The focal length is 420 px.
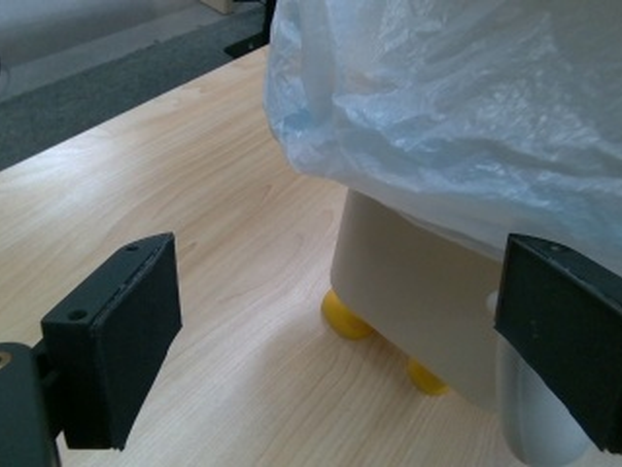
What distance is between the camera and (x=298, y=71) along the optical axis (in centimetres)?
13.3

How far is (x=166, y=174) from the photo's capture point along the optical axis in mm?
410

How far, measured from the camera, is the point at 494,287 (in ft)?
0.575

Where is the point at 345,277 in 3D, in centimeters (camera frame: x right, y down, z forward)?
(2.0, 2.6, 25.3)

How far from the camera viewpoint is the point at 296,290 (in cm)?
35.0

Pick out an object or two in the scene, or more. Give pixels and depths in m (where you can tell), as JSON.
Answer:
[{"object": "bag", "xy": [510, 107]}, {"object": "bin wall", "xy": [414, 283], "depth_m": 0.209}]

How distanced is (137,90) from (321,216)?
137.9 cm

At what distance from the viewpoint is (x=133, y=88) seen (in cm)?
151.7

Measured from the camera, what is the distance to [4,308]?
306mm

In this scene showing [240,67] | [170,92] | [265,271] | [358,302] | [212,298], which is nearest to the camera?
[358,302]

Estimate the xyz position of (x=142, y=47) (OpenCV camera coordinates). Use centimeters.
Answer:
(-68.2, -75.3, 168.7)

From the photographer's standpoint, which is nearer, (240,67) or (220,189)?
(220,189)

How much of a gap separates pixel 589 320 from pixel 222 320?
0.930ft

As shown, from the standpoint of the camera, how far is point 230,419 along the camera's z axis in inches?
11.13

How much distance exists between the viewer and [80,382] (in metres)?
0.067

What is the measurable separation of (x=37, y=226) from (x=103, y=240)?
5.8 centimetres

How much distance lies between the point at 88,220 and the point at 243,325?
170mm

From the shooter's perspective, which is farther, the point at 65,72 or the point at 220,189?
the point at 65,72
